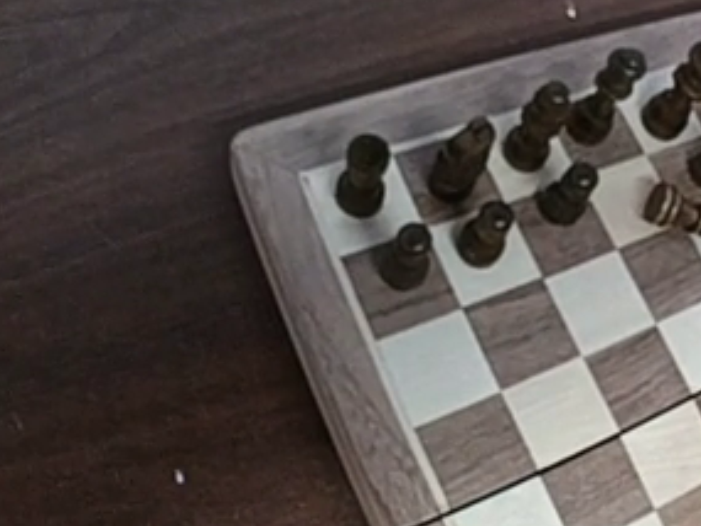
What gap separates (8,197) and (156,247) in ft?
0.20

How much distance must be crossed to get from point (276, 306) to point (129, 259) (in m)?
0.06

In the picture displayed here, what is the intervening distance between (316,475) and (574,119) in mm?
155

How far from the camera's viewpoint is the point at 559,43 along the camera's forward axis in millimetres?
338

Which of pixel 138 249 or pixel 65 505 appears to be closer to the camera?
pixel 65 505

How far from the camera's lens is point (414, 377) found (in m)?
0.26

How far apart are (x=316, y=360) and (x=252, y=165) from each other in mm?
70

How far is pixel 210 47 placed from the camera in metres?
0.32

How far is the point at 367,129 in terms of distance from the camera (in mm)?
288

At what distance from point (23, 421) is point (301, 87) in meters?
0.16

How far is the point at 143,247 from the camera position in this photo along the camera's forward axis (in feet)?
0.96

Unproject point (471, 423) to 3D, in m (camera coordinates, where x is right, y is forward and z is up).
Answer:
(0.037, 0.254, -0.050)

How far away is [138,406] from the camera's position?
10.74 inches

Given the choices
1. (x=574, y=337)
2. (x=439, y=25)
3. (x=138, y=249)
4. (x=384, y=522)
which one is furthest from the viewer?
(x=439, y=25)

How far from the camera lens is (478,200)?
281 mm

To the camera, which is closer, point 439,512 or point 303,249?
point 439,512

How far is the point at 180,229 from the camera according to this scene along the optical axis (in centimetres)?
29.5

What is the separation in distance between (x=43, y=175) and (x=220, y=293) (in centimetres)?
8.3

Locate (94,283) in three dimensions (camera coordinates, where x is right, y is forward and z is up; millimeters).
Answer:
(-91, 286, -8)

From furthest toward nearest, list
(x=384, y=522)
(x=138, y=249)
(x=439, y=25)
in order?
(x=439, y=25) > (x=138, y=249) > (x=384, y=522)

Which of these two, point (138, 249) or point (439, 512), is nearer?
point (439, 512)

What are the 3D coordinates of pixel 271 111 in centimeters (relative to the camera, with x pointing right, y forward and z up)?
(-3.1, 31.5, 5.7)

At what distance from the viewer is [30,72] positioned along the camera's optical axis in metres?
0.31
